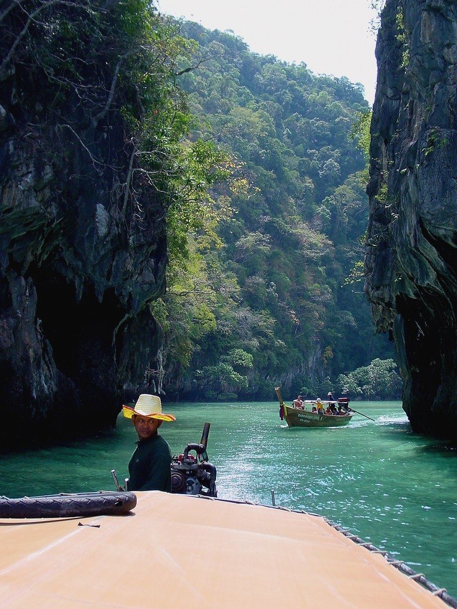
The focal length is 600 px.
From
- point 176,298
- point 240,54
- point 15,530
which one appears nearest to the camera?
point 15,530

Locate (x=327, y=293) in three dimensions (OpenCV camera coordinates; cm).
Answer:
(902, -104, 5459)

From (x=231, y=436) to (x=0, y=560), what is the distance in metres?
16.1

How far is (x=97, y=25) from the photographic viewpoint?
559 inches

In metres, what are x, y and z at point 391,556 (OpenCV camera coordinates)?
(1.03, 1.60, 3.82)

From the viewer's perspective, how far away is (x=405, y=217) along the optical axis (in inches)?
494

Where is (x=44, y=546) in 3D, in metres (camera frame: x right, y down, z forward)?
(-0.80, 1.05, 2.63)

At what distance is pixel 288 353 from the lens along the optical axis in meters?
49.8

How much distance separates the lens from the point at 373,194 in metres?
18.9

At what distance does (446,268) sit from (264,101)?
63163 millimetres

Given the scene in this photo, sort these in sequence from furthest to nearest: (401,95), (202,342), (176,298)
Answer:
(202,342) → (176,298) → (401,95)

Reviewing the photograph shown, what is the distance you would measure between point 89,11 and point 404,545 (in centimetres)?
1208

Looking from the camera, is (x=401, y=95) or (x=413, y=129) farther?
(x=401, y=95)

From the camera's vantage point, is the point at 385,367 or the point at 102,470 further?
the point at 385,367

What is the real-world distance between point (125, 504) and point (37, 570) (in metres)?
1.09

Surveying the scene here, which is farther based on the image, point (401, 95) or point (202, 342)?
point (202, 342)

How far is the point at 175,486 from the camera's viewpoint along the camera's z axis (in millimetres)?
6104

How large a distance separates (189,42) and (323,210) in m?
44.6

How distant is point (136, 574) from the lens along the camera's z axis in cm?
239

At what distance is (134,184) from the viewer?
16.5m

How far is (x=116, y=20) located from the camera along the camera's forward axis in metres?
14.8

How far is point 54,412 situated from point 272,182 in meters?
45.6

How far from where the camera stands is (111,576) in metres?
2.32
